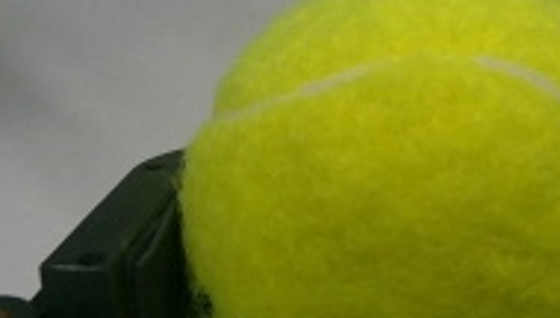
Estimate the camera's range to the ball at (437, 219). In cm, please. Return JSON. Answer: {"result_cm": 4.9}
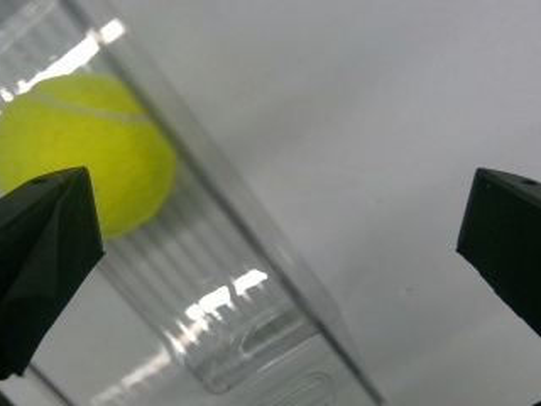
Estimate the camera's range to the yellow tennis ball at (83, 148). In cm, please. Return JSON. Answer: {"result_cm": 13.6}
